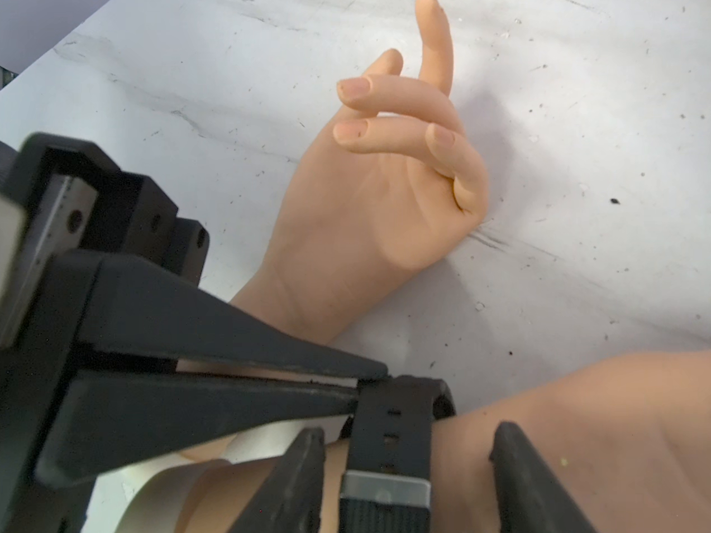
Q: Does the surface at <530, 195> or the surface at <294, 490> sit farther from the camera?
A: The surface at <530, 195>
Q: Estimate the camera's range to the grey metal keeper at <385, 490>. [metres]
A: 0.091 m
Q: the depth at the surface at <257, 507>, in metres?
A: 0.075 m
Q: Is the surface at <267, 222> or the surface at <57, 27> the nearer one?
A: The surface at <267, 222>
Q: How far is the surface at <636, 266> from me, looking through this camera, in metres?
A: 0.141 m
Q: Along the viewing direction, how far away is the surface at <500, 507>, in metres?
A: 0.093 m
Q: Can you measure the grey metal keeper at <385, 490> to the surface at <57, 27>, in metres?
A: 0.576 m
